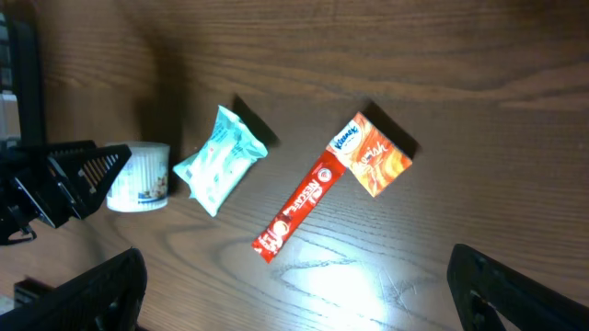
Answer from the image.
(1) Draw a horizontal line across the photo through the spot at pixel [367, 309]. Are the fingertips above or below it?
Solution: above
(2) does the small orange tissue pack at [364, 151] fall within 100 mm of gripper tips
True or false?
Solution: false
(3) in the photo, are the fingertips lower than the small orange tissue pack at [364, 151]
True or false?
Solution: true
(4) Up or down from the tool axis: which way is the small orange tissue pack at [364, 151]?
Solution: down
